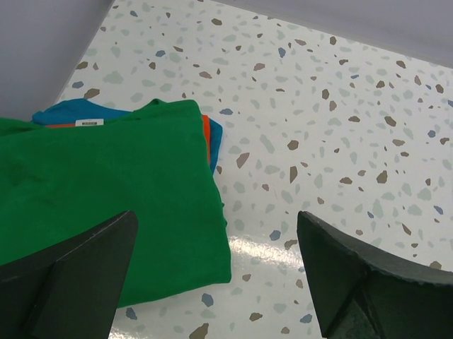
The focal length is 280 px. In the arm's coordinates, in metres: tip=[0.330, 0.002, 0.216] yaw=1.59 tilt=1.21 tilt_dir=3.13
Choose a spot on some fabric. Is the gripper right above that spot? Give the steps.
Fabric: at (68, 179)
Spot straight below the gripper: (208, 246)
Offset right in the picture ≈ -0.141 m
Offset up in the picture ≈ 0.060 m
Picture right, in the arm's axes = (cos(yaw), sin(yaw)) = (cos(1.59), sin(1.59)) = (-0.019, 1.000)
Picture up, in the arm's axes = (-sin(yaw), cos(yaw)) = (-1.000, -0.019)
Move = offset right × picture right + offset up × picture up = -0.141 × (-0.019, 1.000) + 0.060 × (-1.000, -0.019) = (-0.057, -0.142) m
Goal = tip + move = (0.330, 0.002) + (-0.057, -0.142) = (0.273, -0.140) m
Length of the move = √((-0.057)² + (-0.142)²) = 0.153 m
Lined up (within 0.02 m)? 0.153 ≥ 0.02, so no
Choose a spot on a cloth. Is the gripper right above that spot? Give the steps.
Cloth: at (64, 113)
Spot straight below the gripper: (208, 246)
Offset right in the picture ≈ -0.197 m
Offset up in the picture ≈ 0.174 m
Picture right, in the arm's axes = (cos(yaw), sin(yaw)) = (cos(1.59), sin(1.59)) = (-0.019, 1.000)
Picture up, in the arm's axes = (-sin(yaw), cos(yaw)) = (-1.000, -0.019)
Move = offset right × picture right + offset up × picture up = -0.197 × (-0.019, 1.000) + 0.174 × (-1.000, -0.019) = (-0.170, -0.200) m
Goal = tip + move = (0.330, 0.002) + (-0.170, -0.200) = (0.160, -0.198) m
Length of the move = √((-0.170)² + (-0.200)²) = 0.262 m
Lined up (within 0.02 m)? 0.262 ≥ 0.02, so no
